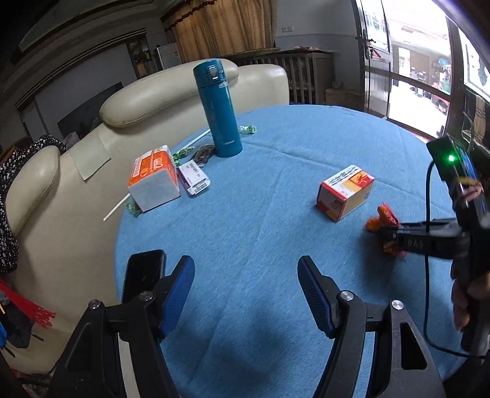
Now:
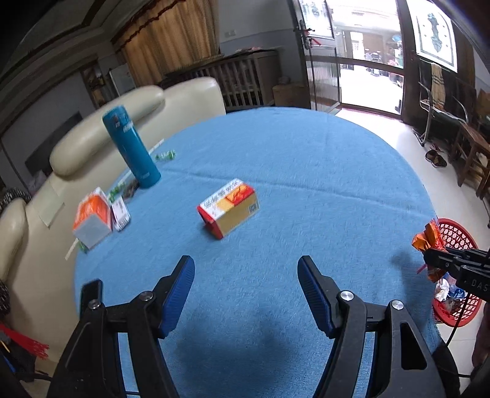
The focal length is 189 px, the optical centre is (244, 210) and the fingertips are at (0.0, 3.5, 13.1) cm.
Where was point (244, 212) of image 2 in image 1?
[361, 198]
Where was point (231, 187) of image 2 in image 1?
[351, 170]
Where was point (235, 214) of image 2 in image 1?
[357, 198]
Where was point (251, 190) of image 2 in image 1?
[371, 178]
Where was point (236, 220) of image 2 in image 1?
[353, 205]
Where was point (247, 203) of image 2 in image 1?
[367, 189]
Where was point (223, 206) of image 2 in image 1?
[351, 187]
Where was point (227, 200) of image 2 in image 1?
[352, 182]
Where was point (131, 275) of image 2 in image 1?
[218, 250]
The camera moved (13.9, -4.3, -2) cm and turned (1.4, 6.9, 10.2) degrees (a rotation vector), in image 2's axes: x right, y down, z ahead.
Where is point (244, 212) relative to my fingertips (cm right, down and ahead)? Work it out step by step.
Match in image 1: (361, 198)
Lens distortion: too large to triangulate
Depth by eye ≈ 28.1 cm
Right of the camera = (x − centre x) × depth ÷ focal length = (244 − 244) × 28.1 ÷ 189 = 0.0 cm
Down from the camera = (y − centre y) × depth ÷ focal length = (212 − 210) × 28.1 ÷ 189 = 0.3 cm
Offset = (right, down, depth) − fingertips = (0.0, 0.3, 28.1) − (0.0, 3.5, 13.1) = (0.0, -3.2, 15.0) cm
If I closed now, would that point be between the fingertips? no
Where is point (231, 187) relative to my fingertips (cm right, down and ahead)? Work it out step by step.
Match in image 1: (351, 170)
Lens distortion: too large to triangulate
Depth by eye ≈ 28.5 cm
Right of the camera = (x − centre x) × depth ÷ focal length = (231 − 244) × 28.5 ÷ 189 = -2.0 cm
Down from the camera = (y − centre y) × depth ÷ focal length = (187 − 210) × 28.5 ÷ 189 = -3.5 cm
Offset = (right, down, depth) − fingertips = (-2.0, -3.5, 28.5) − (0.0, 3.5, 13.1) = (-2.0, -7.0, 15.4) cm
If I closed now, would that point be between the fingertips? no
